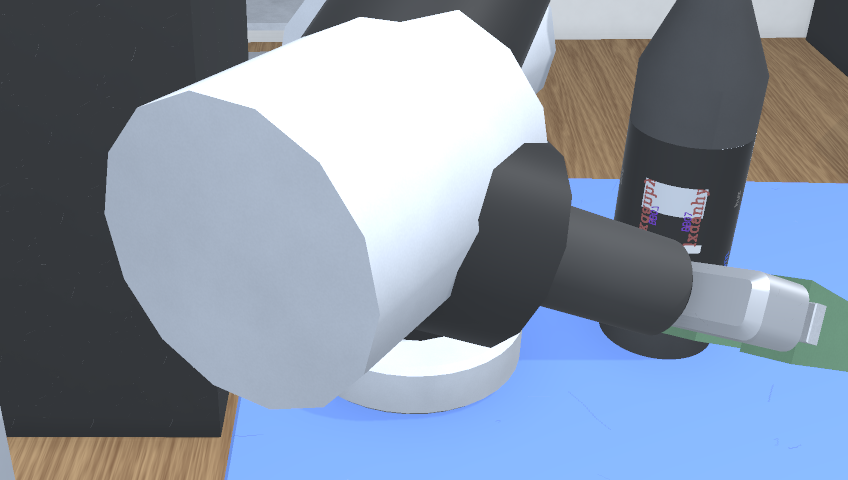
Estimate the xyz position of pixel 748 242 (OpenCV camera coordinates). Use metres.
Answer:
(0.256, 0.002, 0.809)

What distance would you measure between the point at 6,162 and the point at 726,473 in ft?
3.331

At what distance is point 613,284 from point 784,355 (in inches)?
3.06

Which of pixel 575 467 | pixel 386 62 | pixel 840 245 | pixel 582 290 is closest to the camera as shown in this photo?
pixel 386 62

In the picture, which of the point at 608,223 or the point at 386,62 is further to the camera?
the point at 608,223

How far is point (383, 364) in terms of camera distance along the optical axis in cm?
59.1

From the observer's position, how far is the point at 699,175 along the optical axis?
601mm

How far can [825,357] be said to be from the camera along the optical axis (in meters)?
0.417

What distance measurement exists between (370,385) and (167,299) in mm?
267

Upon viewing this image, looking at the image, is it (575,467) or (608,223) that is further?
(575,467)

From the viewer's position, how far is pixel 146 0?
3.900 feet

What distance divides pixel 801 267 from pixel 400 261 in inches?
22.06

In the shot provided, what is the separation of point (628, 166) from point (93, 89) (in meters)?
0.816

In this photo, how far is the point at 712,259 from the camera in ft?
2.081

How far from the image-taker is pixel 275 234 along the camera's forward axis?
11.93 inches

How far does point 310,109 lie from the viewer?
0.974ft

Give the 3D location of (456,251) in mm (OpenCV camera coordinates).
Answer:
(10, 4, 329)

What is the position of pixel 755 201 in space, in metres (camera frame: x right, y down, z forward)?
(0.282, -0.033, 0.872)

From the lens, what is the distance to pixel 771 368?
2.175 ft

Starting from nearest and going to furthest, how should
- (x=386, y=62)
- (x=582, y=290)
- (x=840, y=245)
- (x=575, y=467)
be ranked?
(x=386, y=62) < (x=582, y=290) < (x=575, y=467) < (x=840, y=245)

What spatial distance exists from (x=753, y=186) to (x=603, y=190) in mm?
136

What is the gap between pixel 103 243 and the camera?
1.345m
